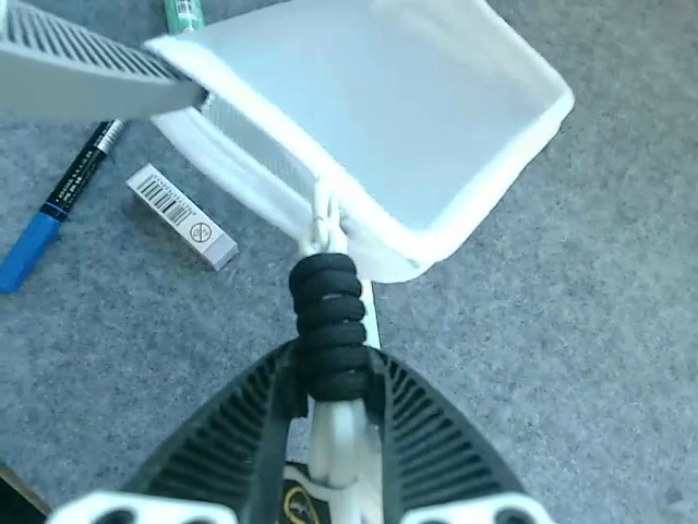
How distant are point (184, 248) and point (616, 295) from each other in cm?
24.3

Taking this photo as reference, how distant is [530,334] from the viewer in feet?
0.897

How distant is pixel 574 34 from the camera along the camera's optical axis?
0.322 metres

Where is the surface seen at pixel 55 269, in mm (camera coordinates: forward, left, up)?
(231, 144, -3)

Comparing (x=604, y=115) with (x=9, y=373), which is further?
(x=604, y=115)

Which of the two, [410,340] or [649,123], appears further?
[649,123]

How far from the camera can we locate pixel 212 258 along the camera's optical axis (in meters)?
0.235

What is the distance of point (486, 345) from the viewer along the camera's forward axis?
26.7 centimetres

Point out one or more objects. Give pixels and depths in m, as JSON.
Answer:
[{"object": "pen", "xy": [61, 201], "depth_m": 0.234}]

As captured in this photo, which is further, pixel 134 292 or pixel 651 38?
pixel 651 38

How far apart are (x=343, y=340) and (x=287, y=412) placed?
0.067 ft

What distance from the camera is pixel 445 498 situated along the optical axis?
7.9 centimetres

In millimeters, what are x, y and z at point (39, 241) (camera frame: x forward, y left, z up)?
(227, 148, 9)

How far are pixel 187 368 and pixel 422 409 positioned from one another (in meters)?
0.166

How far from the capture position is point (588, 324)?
0.281 metres

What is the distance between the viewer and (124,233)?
0.241 metres

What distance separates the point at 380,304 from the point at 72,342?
0.482 feet

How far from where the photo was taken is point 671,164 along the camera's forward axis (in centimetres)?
31.6
